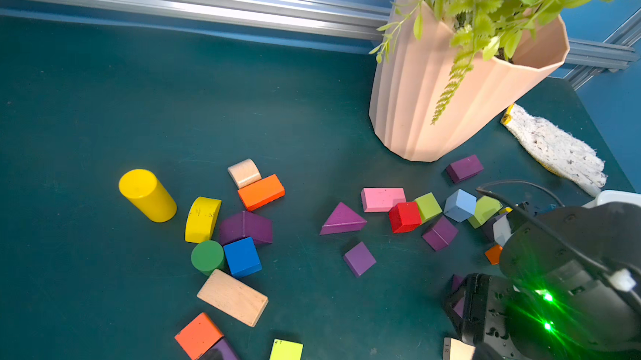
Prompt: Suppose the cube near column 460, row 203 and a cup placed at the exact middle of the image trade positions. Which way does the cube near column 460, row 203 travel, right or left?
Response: left

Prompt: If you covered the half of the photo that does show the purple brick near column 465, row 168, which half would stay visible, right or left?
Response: left

